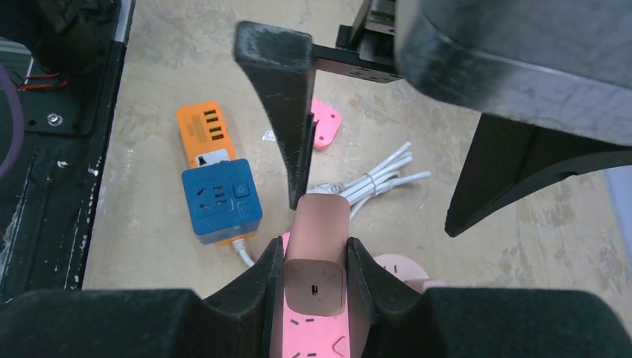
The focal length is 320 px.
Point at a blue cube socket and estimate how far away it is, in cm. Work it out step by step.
Position in the image: (220, 190)
Edges: (189, 209), (257, 192)
Size in the image = sqrt((257 - 189)**2 + (209 - 192)**2) = 70 px
True size ~ 5.8 cm
Depth = focal length * true size / size in the image = 320 * 5.8 / 70 = 26.5 cm
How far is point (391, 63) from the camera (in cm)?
13.5
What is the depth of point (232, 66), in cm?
42.0
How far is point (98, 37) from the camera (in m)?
0.37
